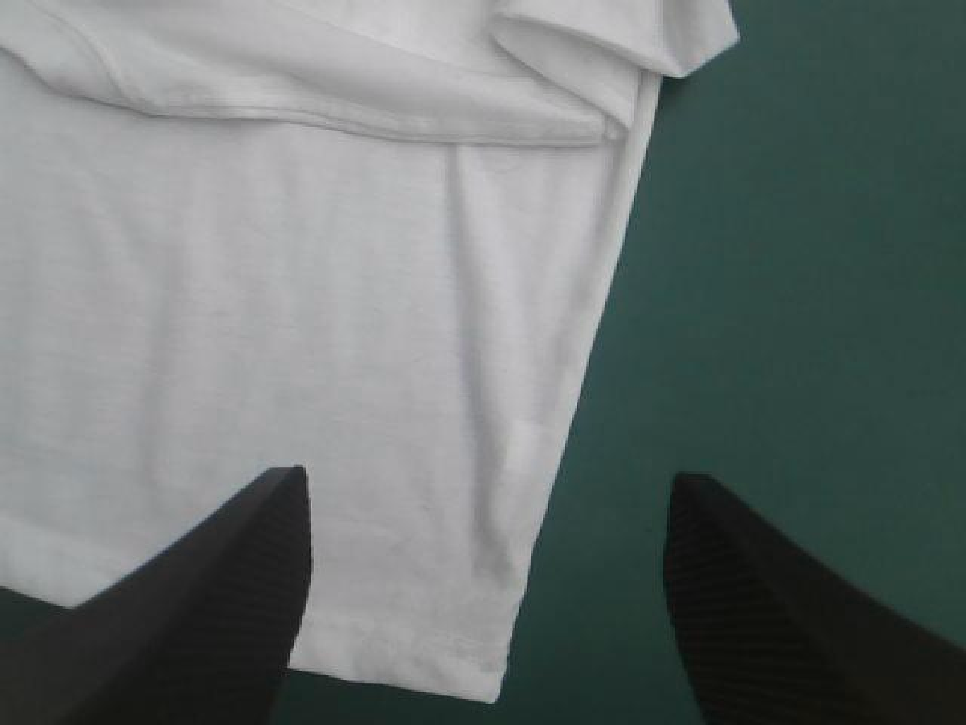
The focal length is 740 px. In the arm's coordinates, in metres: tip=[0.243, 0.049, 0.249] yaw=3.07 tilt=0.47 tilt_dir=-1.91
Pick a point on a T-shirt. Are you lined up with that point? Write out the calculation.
T-shirt: at (313, 233)
Spot straight below the gripper: (424, 448)
Error right in the picture ≈ -0.045 m
Error up in the picture ≈ 0.081 m
Picture right, in the arm's axes = (cos(yaw), sin(yaw)) = (cos(3.07), sin(3.07)) = (-0.997, 0.072)
Picture up, in the arm's axes = (-sin(yaw), cos(yaw)) = (-0.072, -0.997)
Move = error right * picture right + error up * picture up = -0.045 * (-0.997, 0.072) + 0.081 * (-0.072, -0.997) = (0.039, -0.084) m
Goal = tip + move = (0.243, 0.049) + (0.039, -0.084) = (0.282, -0.035) m
Length of the move = sqrt(0.039^2 + (-0.084)^2) = 0.093 m
Lined up (within 0.02 m)? 0.093 >= 0.02, so no
